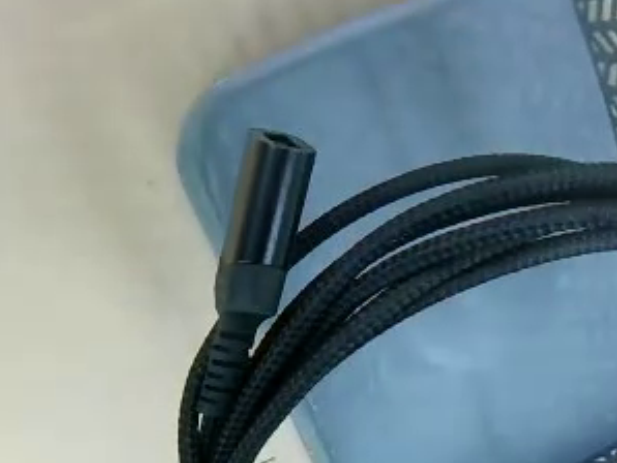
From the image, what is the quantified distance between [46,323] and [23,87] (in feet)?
0.375

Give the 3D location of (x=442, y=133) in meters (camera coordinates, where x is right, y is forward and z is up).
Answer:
(0.065, 0.356, 0.048)

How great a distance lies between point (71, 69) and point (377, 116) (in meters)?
0.142

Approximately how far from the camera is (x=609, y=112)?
0.369 m

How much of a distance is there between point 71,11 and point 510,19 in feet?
0.674

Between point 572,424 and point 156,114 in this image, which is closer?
point 156,114

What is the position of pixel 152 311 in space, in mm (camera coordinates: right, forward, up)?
(-75, 354, -38)

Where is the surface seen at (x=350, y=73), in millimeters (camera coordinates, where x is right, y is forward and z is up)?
(20, 340, 73)

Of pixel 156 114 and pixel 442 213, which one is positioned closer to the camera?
pixel 442 213

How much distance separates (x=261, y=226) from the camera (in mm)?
126

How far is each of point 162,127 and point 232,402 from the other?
0.222 metres

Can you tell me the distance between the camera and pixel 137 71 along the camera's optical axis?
326mm

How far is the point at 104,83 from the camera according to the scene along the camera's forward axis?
324mm

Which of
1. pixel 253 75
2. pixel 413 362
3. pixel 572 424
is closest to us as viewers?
pixel 253 75

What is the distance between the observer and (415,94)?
34.9 centimetres

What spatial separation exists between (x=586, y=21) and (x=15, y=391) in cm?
34.3

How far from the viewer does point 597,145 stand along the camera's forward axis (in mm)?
374

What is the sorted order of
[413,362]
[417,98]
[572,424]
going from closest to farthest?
[417,98]
[413,362]
[572,424]

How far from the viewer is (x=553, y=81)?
1.185ft

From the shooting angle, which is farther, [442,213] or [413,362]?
[413,362]

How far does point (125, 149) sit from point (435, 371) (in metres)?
0.195

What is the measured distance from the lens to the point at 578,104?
1.204 feet

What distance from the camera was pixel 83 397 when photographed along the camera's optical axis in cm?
35.8
